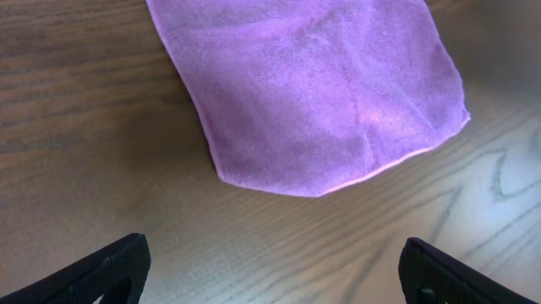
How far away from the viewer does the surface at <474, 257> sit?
The surface at <474, 257> is at a depth of 27.4 centimeters.
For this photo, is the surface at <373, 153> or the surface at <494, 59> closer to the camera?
In the depth comparison of the surface at <373, 153> and the surface at <494, 59>, the closer one is the surface at <373, 153>.
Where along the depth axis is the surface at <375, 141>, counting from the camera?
In camera coordinates, the surface at <375, 141> has a depth of 25.6 centimeters.
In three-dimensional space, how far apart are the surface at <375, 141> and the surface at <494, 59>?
As the crow flies, the surface at <375, 141> to the surface at <494, 59> is 23.2 centimeters.
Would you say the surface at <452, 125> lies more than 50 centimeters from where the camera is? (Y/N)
N
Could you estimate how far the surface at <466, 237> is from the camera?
The range from the camera to the surface at <466, 237> is 27.5 centimeters.
